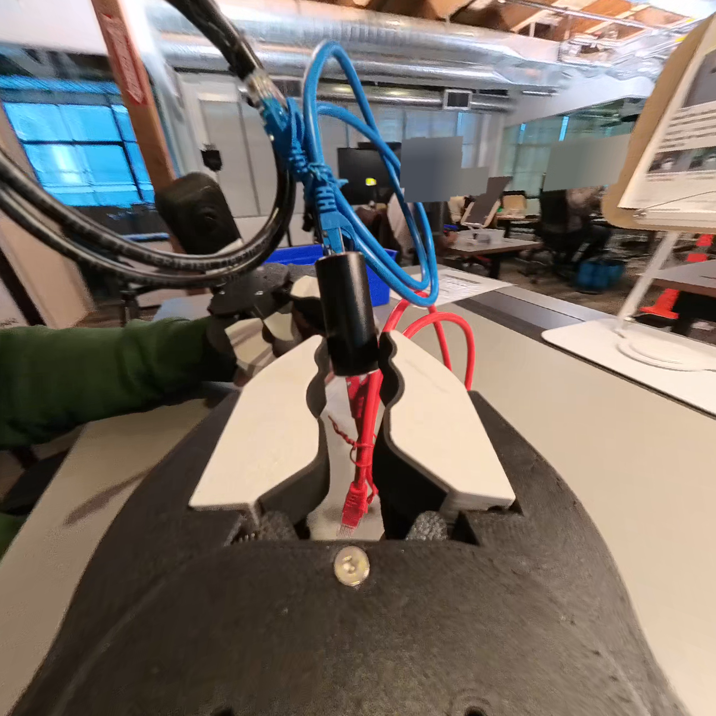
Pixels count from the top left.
Depth-wise, how much farther is the printed sheet at <678, 116> than the black switch at <346, 321>, in cm? No need to be exact.
Answer:
24
need distance the paper sheet at <464, 282> to pixel <707, 474>
[cm] No need to be exact.
Answer:
57
Please tell me the depth of the paper sheet at <464, 282> as seen from the camera. [cm] No need to be exact.
Answer:
73
